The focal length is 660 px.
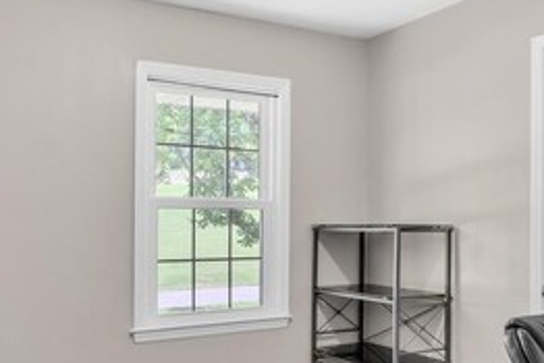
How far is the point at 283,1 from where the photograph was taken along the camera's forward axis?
142 inches

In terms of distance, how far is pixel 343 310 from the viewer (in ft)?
13.7

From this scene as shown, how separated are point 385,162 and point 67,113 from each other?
6.22ft

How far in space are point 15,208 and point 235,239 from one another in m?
1.22

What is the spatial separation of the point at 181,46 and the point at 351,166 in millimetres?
1308

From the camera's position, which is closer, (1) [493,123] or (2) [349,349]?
(1) [493,123]

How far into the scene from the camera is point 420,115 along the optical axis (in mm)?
3862

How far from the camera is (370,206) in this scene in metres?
4.26

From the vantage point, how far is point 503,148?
10.8ft

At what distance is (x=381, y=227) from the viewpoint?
11.4 ft

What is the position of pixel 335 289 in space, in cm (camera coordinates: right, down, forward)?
(40, 67, 407)

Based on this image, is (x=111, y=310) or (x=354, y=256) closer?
(x=111, y=310)

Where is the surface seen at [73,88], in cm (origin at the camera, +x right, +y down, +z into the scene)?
(-99, -47, 343)

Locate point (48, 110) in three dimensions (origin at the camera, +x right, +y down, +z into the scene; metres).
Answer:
(-1.10, -0.34, 3.37)

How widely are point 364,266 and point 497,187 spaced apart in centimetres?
118

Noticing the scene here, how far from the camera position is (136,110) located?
358 cm

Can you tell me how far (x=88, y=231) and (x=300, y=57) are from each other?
1.65 m

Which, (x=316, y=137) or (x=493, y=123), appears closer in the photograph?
(x=493, y=123)

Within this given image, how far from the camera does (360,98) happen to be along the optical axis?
429cm

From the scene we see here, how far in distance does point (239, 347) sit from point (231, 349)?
2.1 inches

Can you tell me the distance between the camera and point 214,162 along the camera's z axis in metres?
3.86
